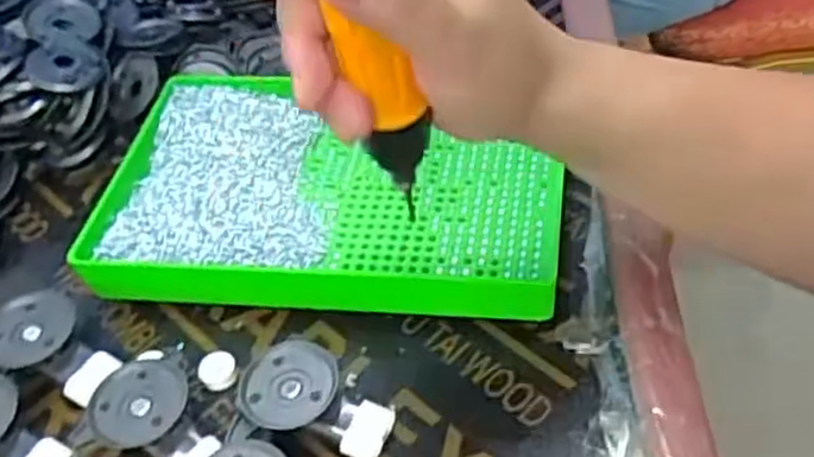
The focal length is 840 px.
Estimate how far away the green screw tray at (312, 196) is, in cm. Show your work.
Opposite edges: (97, 199), (560, 224)
Physical span ≈ 25.4 cm
Span in the image = √((560 − 97)² + (224 − 199)²) = 464 px
Depth = focal length × physical span / span in the image = 840 × 25.4 / 464 = 46.0 cm
